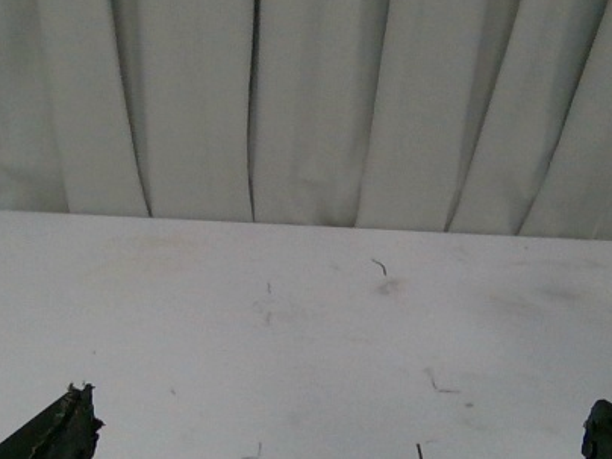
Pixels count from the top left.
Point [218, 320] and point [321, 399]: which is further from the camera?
point [218, 320]
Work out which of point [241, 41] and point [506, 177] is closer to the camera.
point [241, 41]
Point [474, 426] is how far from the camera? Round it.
about 44 cm
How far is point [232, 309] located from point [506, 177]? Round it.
about 33 cm
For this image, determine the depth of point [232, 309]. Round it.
about 55 cm
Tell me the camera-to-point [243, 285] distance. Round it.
about 58 cm
